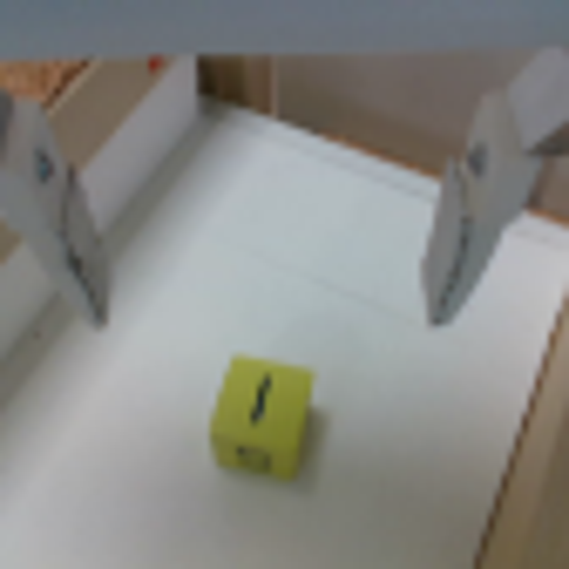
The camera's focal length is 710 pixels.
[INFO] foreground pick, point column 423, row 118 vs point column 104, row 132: Point column 104, row 132.
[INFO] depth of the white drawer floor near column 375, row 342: 0.322 m.
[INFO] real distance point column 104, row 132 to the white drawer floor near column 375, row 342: 0.147 m.
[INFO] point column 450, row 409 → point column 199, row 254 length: 0.138 m.
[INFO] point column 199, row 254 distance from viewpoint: 0.347 m.
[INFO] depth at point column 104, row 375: 0.312 m.
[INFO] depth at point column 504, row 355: 0.319 m.
